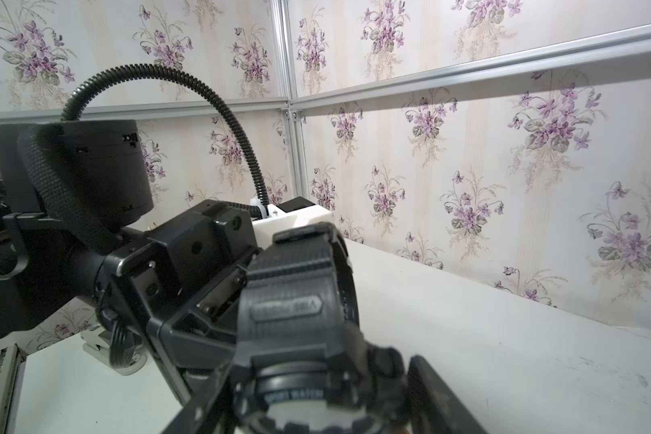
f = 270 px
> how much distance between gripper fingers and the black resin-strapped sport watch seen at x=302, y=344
around 2.9 centimeters
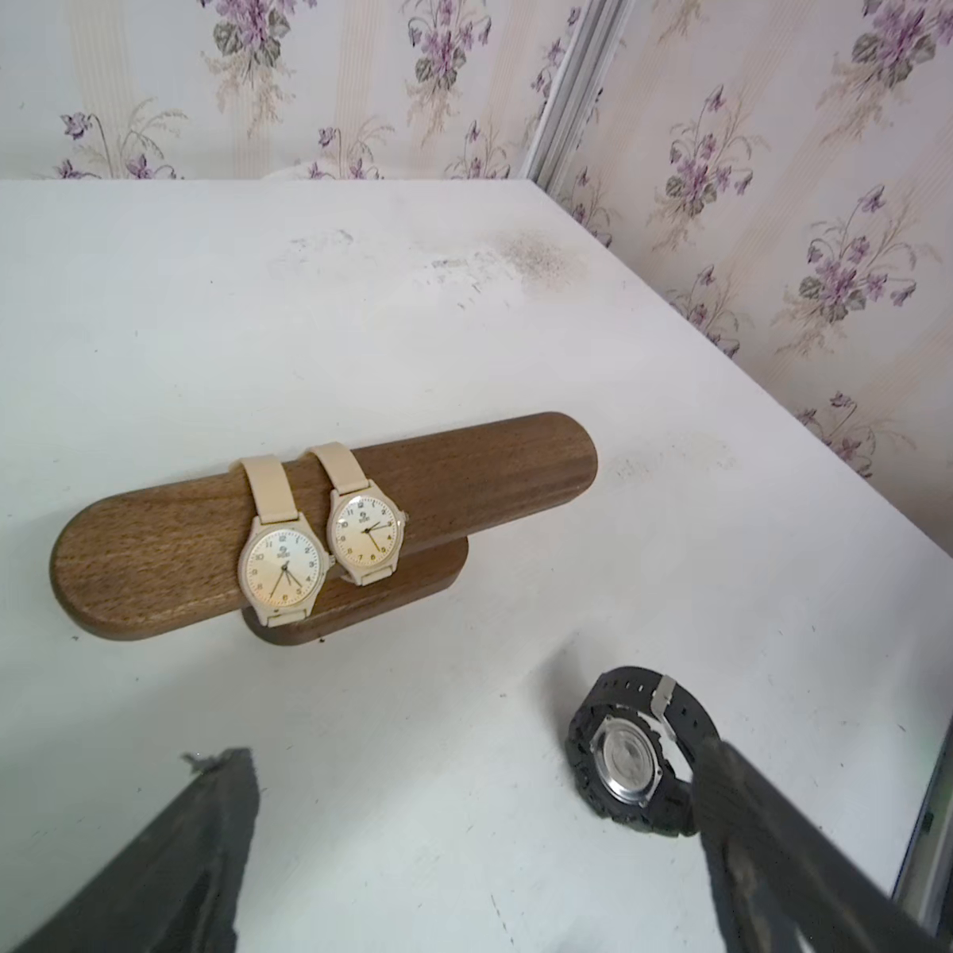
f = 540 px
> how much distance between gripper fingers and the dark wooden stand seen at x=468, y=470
around 17.9 centimeters
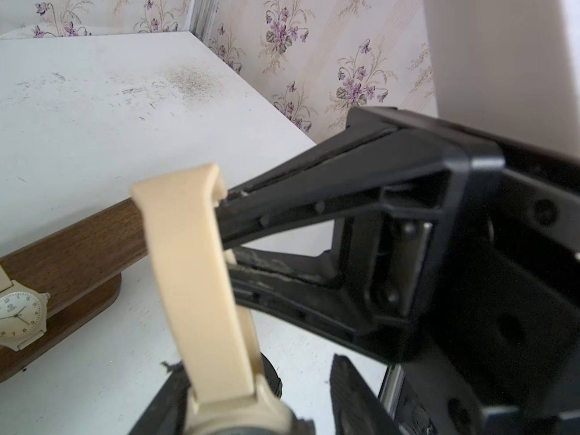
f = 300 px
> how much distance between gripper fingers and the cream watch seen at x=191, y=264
around 5.6 centimeters
